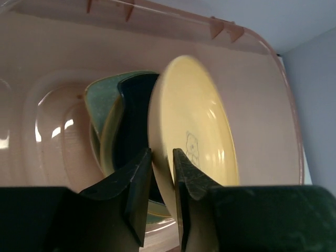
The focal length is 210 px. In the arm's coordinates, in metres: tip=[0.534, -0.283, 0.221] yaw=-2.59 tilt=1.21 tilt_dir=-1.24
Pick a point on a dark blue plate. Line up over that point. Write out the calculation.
Dark blue plate: pixel (134, 115)
Going straight down, the gripper lands at: (161, 151)
Gap right in the picture ≈ 0.009 m (as if seen from straight overhead; perspective puts the point's pixel left of the landing spot)
Gap up in the picture ≈ 0.053 m
Picture right, in the arm's axes = (cos(yaw), sin(yaw)) = (cos(-2.59), sin(-2.59)) = (-0.852, -0.524)
Picture up, in the arm's axes = (-sin(yaw), cos(yaw)) = (0.524, -0.852)
Move = gap right * picture right + gap up * picture up = 0.009 * (-0.852, -0.524) + 0.053 * (0.524, -0.852) = (0.020, -0.050) m
New position = tip + move = (0.534, -0.283) + (0.020, -0.050) = (0.554, -0.333) m
Length of the move = sqrt(0.020^2 + (-0.050)^2) = 0.054 m
Lined up before the move (within 0.02 m)? 0.054 >= 0.02, so no
